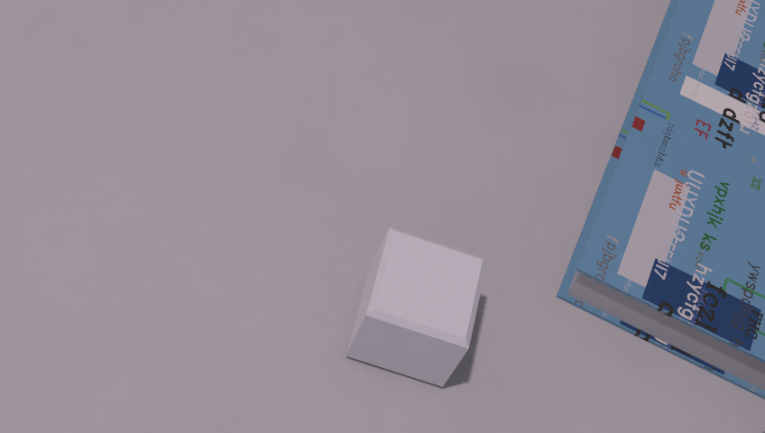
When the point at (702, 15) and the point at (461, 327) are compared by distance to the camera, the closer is the point at (461, 327).
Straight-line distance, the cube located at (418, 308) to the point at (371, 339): 0.5 inches.
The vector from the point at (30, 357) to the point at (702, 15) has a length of 7.6 inches.
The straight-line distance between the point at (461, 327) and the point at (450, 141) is 2.6 inches.
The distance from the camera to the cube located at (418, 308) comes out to 10.5 inches.
